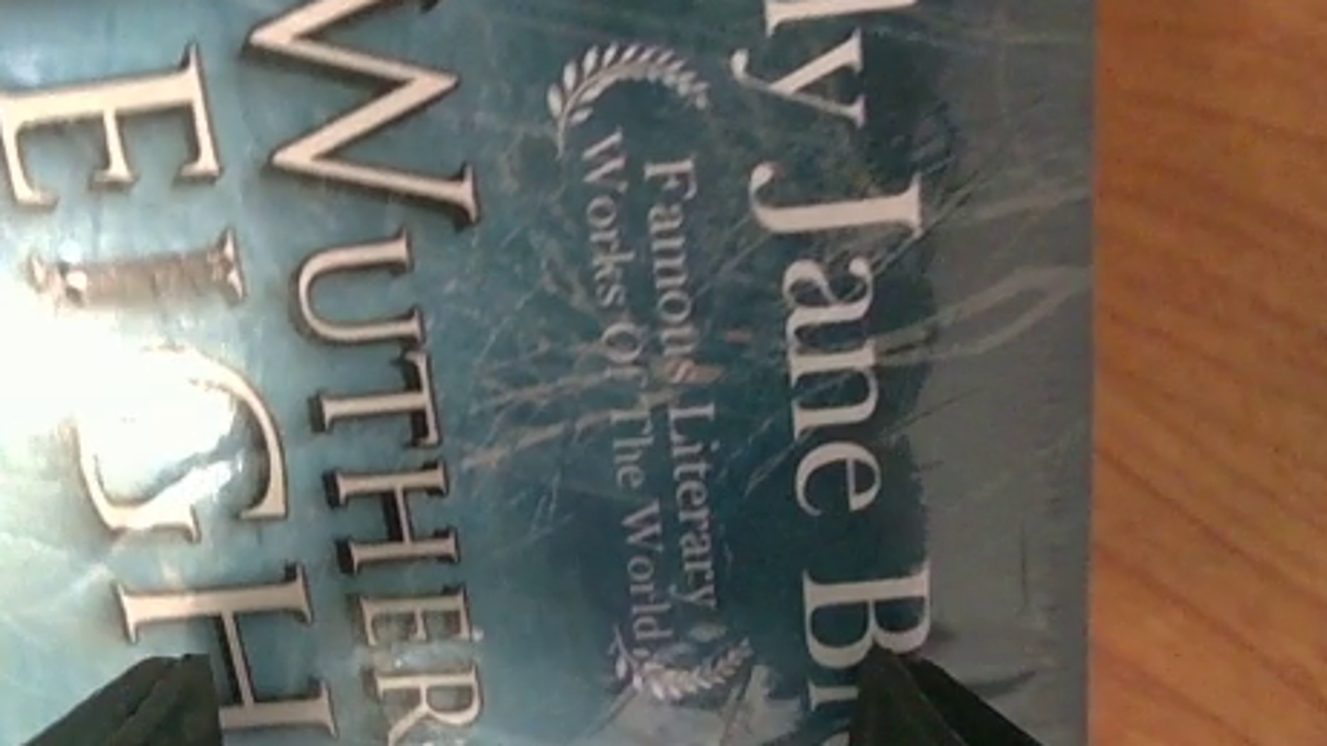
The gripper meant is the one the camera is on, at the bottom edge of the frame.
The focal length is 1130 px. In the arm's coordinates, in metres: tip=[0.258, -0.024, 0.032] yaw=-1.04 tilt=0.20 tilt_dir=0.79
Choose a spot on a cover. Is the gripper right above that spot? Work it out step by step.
Cover: at (318, 205)
Spot straight below the gripper: (533, 707)
Offset right in the image ≈ -0.016 m
Offset up in the image ≈ 0.044 m
Image right, in the arm's axes = (cos(yaw), sin(yaw)) = (cos(-1.04), sin(-1.04)) = (0.506, -0.862)
Image up, in the arm's axes = (-sin(yaw), cos(yaw)) = (0.862, 0.506)
Move = offset right × image right + offset up × image up = -0.016 × (0.506, -0.862) + 0.044 × (0.862, 0.506) = (0.030, 0.036) m
New position = tip + move = (0.258, -0.024) + (0.030, 0.036) = (0.288, 0.012) m
Length of the move = √(0.030² + 0.036²) = 0.047 m
Lined up (within 0.02 m)? 0.047 ≥ 0.02, so no
